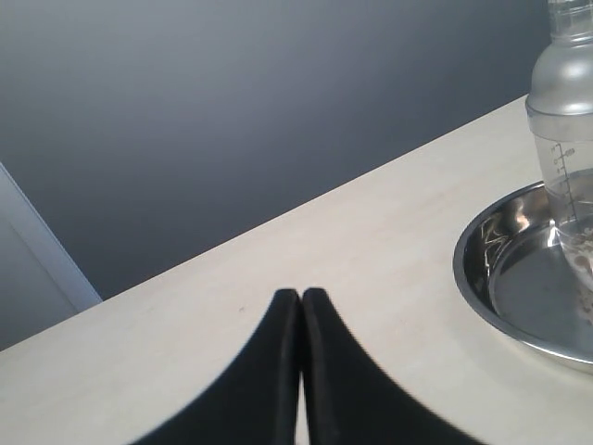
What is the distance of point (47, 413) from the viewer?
502mm

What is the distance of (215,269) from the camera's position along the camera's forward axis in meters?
0.650

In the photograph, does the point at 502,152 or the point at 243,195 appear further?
the point at 243,195

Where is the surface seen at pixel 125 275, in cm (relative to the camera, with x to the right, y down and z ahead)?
(-37.9, 16.5, 102.7)

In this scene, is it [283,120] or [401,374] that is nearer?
[401,374]

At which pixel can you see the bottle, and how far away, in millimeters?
[568,120], 286 millimeters

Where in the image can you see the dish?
(483, 279)

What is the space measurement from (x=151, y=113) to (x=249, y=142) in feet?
0.663

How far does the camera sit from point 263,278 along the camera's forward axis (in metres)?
0.577

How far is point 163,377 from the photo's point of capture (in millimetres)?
478

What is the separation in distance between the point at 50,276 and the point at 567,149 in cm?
101.6

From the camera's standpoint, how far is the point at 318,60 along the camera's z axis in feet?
3.031

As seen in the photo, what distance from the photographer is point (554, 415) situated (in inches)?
11.42

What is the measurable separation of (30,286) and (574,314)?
1028mm

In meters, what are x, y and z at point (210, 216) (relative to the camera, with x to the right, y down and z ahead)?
(-0.186, 0.032, 1.009)

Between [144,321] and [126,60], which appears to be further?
[126,60]

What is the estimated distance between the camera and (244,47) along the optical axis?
88.8 centimetres

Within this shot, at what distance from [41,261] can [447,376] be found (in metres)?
0.915

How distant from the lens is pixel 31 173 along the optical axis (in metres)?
0.912
